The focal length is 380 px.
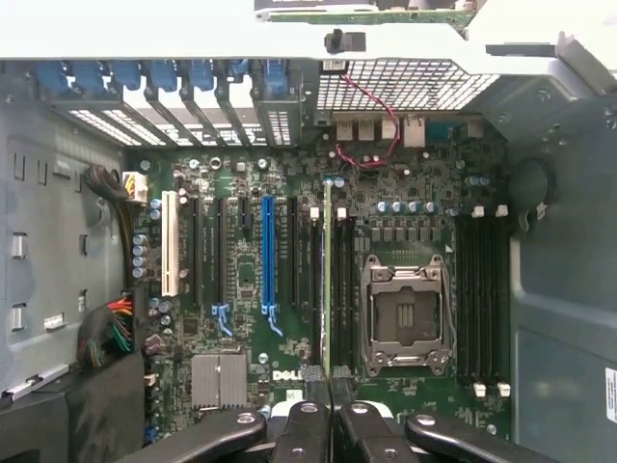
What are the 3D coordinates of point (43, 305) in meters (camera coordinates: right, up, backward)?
(-0.156, -0.041, -0.222)

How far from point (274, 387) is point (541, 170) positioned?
272mm

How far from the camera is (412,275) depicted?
319 millimetres

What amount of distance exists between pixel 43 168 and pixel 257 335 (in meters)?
0.195

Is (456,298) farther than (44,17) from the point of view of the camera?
Yes

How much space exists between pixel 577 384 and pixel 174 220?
0.316m

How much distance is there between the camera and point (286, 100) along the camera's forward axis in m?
0.218

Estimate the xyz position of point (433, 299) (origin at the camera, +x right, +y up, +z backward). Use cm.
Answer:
(10.7, -5.4, -32.3)

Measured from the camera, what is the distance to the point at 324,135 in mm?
315

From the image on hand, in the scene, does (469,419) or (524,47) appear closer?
(524,47)

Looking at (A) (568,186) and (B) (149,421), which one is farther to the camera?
(B) (149,421)

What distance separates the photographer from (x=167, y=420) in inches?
12.53

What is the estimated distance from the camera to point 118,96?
21.7cm

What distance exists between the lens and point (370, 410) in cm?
9.8

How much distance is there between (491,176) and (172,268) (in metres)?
0.282

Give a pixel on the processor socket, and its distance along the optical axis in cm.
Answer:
(405,313), 32.1 cm

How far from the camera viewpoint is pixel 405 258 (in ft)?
1.065

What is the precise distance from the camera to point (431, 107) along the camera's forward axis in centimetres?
28.7
